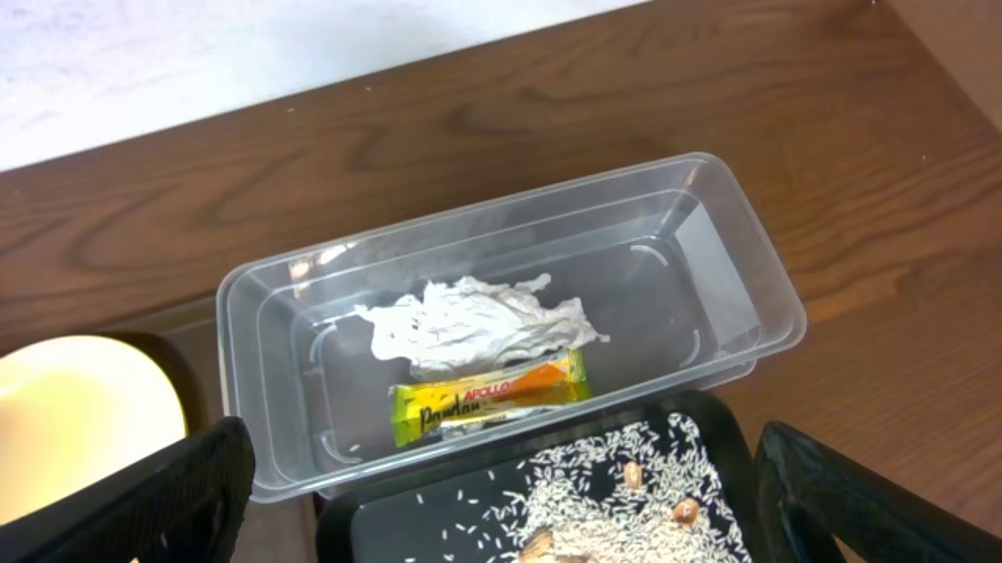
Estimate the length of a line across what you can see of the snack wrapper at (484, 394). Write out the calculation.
Real span ~ 13.4 cm
Edges: (391, 417), (584, 371)
Span in the image = sqrt((584 - 391)**2 + (417 - 371)**2) = 198 px
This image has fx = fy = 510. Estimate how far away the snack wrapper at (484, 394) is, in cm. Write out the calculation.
Distance = focal length * real span / span in the image = 510 * 13.4 / 198 = 34.5 cm
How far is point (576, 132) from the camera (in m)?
0.455
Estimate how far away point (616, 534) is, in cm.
32.9
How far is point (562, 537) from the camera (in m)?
0.329
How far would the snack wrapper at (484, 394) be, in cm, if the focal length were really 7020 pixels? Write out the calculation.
Distance = focal length * real span / span in the image = 7020 * 13.4 / 198 = 475.1 cm
